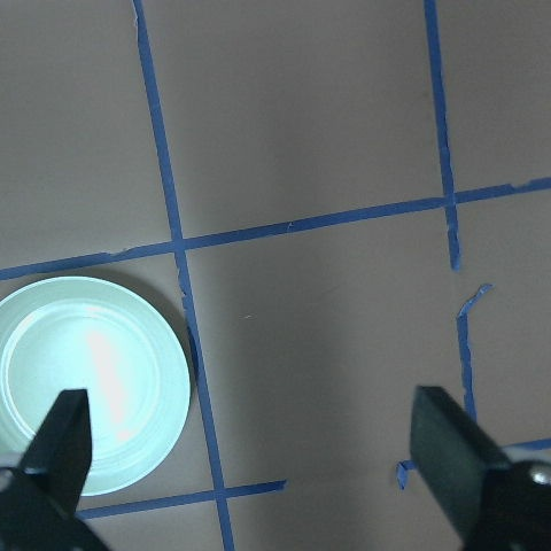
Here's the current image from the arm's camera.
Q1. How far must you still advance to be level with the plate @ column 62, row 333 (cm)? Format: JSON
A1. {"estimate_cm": 30.7}

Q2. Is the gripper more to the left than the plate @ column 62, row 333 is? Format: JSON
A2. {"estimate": false}

